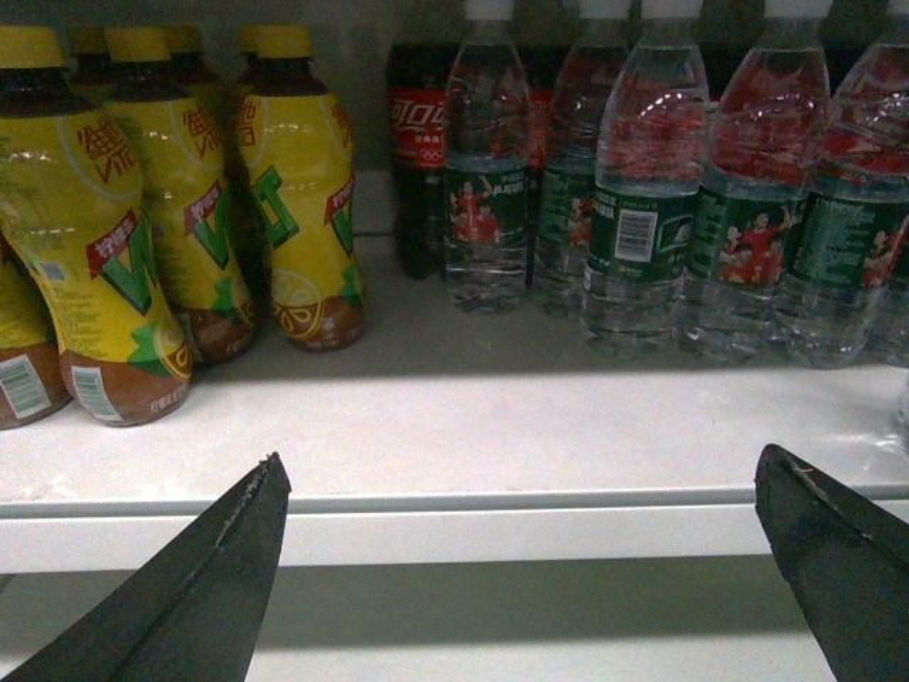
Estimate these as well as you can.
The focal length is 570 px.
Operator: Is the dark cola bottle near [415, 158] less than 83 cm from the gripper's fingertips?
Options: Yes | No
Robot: Yes
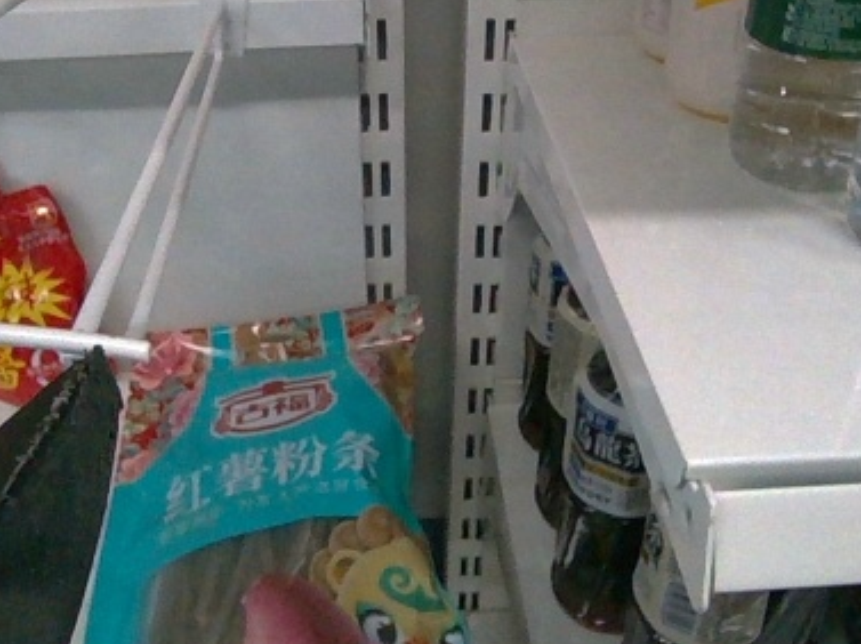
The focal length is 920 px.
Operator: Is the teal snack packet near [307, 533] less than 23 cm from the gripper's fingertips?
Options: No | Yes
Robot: No
